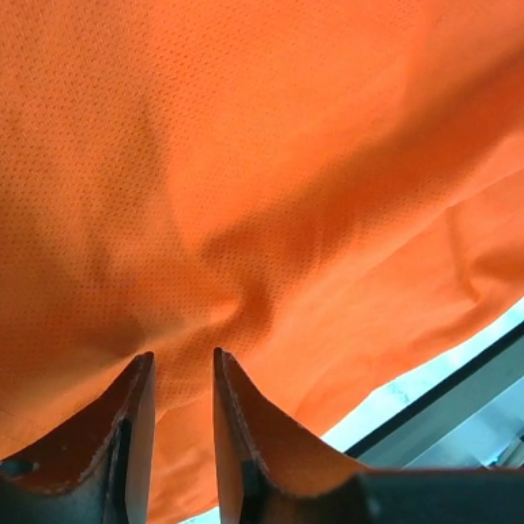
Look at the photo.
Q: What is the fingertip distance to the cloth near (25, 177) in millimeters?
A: Around 67 mm.
